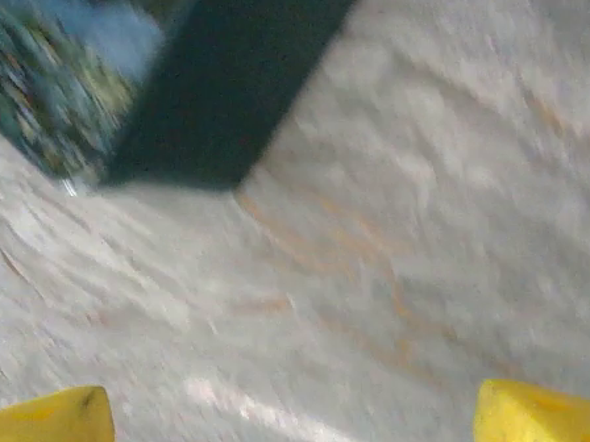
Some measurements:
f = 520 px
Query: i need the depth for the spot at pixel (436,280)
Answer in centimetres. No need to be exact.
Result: 16 cm
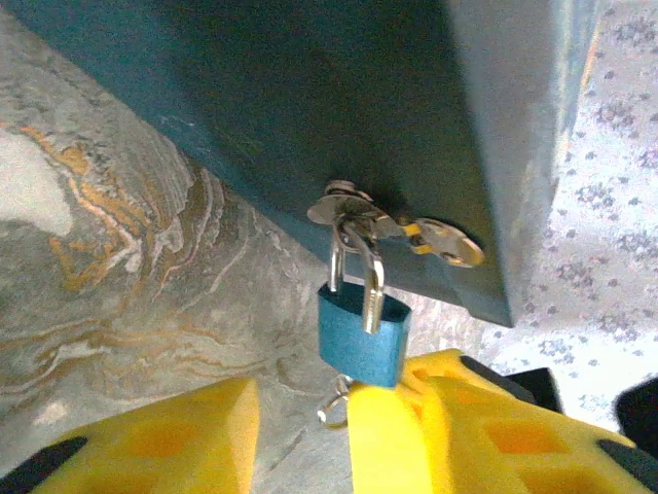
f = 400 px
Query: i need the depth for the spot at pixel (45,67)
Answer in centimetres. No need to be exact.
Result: 7 cm
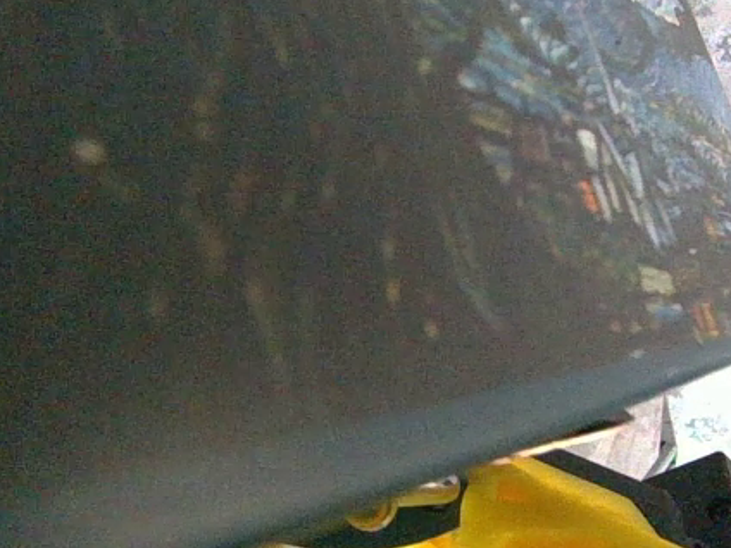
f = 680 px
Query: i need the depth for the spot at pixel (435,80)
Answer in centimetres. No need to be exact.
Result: 7 cm
